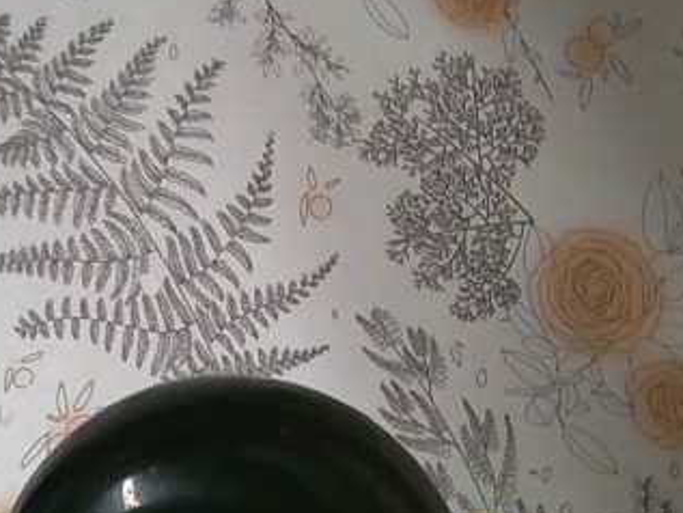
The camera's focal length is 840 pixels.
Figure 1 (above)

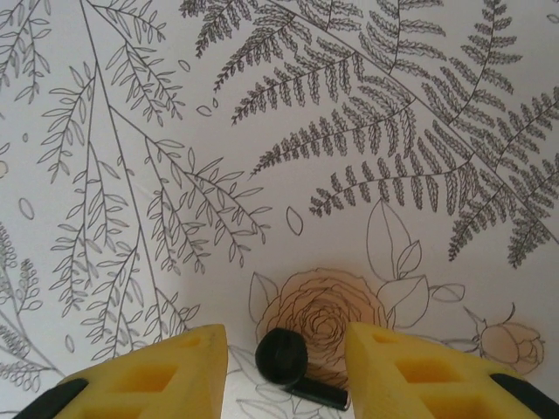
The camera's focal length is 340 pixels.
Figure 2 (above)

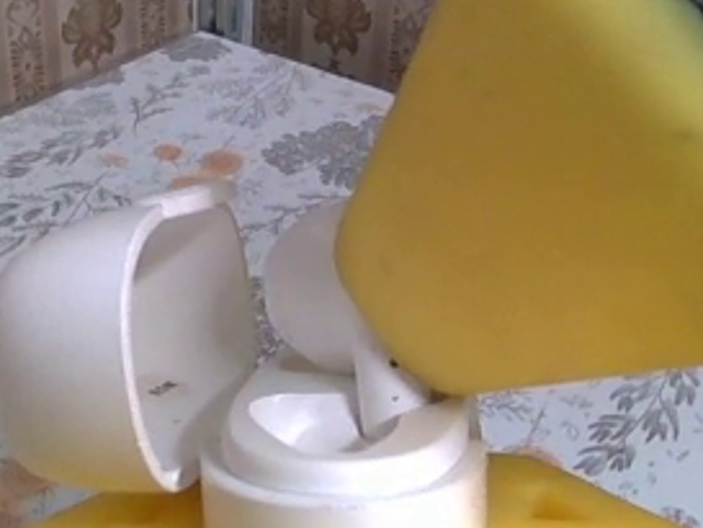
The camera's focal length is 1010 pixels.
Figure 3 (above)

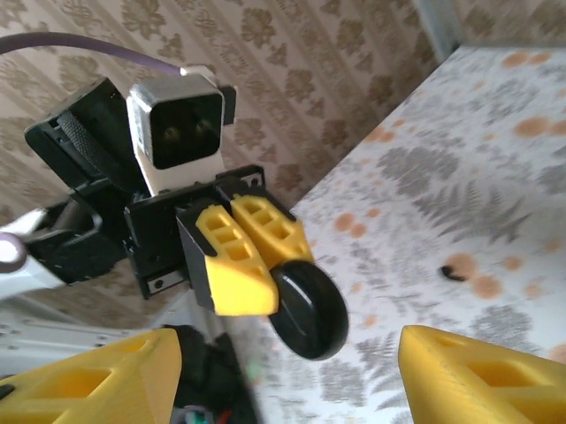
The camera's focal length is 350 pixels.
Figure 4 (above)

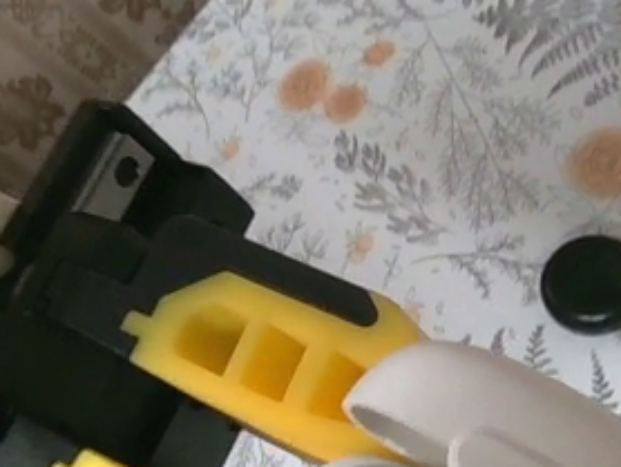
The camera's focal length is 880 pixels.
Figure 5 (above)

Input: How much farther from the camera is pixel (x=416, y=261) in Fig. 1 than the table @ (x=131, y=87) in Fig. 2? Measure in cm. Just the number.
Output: 15.6
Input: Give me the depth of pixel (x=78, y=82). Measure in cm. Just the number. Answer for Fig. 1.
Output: 25.7
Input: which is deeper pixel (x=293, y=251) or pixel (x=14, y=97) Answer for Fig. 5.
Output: pixel (x=14, y=97)
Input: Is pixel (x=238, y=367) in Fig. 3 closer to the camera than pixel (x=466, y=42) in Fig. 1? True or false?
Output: true
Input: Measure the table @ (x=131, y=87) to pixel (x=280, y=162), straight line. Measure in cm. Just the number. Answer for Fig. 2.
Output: 5.6
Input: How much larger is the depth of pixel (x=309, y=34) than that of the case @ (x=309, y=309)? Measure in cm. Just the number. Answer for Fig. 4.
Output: 52.2
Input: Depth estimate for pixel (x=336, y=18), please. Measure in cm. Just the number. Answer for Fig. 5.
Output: 60.1
